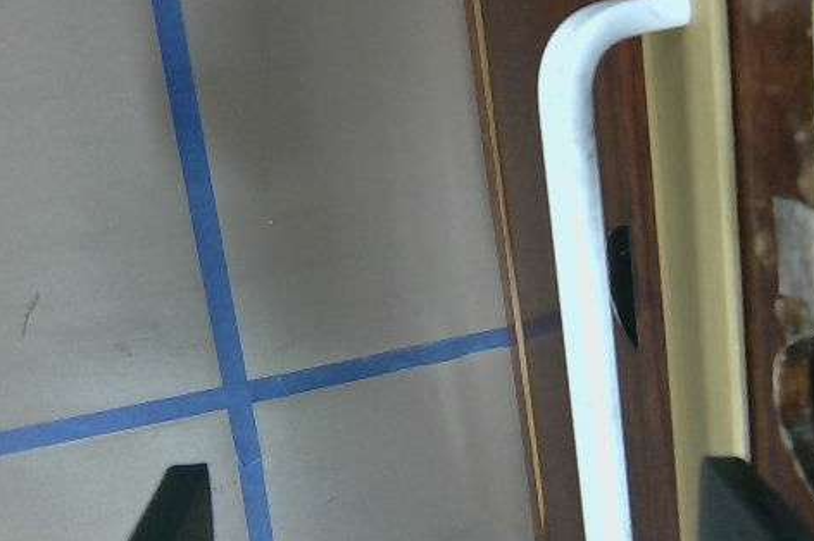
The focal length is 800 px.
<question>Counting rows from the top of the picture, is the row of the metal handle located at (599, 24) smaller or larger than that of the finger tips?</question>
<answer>Smaller.</answer>
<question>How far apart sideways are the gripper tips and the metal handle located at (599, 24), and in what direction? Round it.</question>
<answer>Right 3 cm.</answer>
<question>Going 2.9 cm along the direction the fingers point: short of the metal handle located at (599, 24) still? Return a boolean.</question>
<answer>False</answer>
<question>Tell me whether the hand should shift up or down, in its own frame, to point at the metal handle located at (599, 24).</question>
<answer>Up.</answer>
